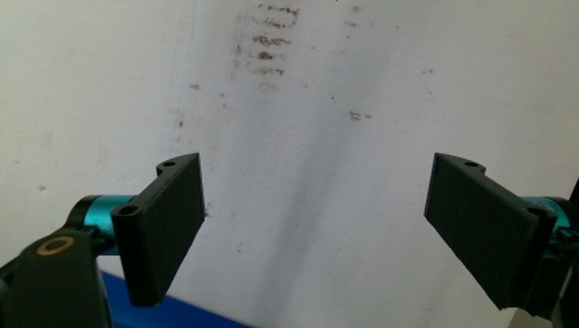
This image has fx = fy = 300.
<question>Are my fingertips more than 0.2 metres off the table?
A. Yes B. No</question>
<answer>B</answer>
